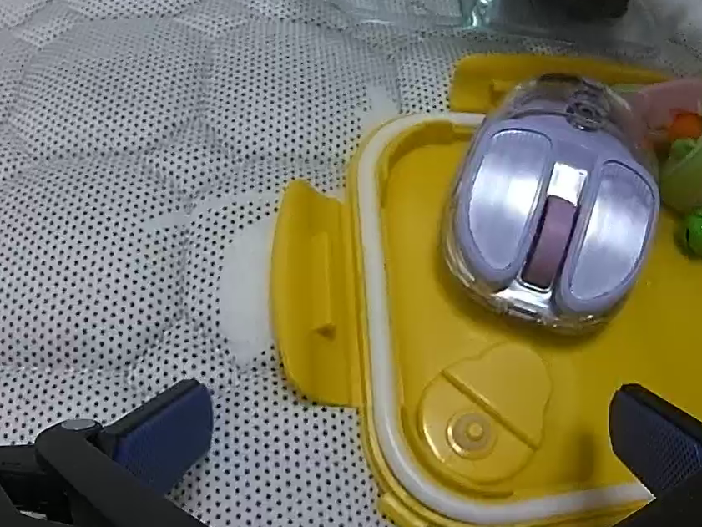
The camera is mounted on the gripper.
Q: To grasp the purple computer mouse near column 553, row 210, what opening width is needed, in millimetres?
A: approx. 57 mm
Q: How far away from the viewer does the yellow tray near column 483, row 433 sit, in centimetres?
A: approx. 16.2 cm
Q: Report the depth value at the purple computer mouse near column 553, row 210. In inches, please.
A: approx. 6.6 in
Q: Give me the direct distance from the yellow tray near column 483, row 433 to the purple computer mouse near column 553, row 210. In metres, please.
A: approx. 0.063 m
